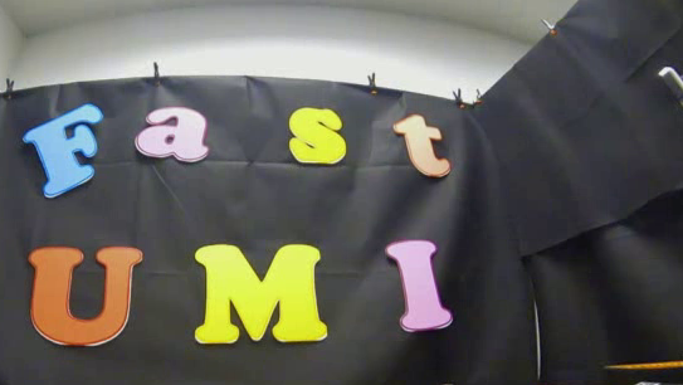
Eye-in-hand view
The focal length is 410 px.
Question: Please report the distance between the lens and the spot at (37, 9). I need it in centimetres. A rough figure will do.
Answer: Estimated at 160 centimetres.

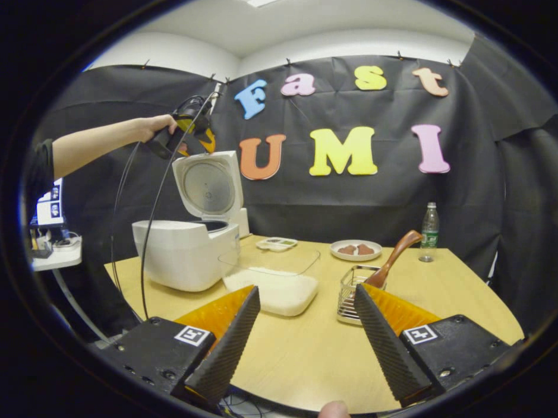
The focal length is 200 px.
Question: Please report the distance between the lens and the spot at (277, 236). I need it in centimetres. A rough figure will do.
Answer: Estimated at 108 centimetres.

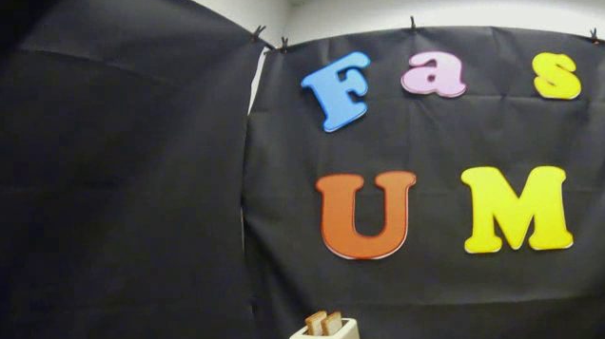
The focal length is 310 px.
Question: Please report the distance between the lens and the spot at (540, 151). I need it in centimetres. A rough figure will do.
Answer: Estimated at 70 centimetres.

